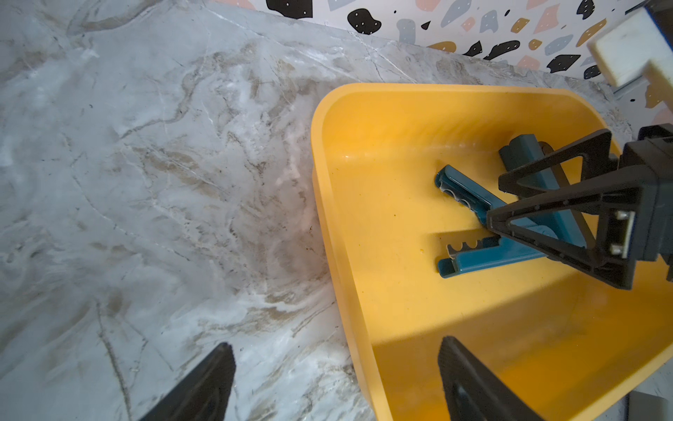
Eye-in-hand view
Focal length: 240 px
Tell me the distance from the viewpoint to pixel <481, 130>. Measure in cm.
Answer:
roughly 26.8 centimetres
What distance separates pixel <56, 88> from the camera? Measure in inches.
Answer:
roughly 7.4 inches
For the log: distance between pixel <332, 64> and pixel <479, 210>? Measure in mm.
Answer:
roughly 222 millimetres
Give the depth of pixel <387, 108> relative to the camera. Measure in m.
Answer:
roughly 0.201 metres
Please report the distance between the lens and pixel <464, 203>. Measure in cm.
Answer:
roughly 24.6 centimetres
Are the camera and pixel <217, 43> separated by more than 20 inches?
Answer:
no
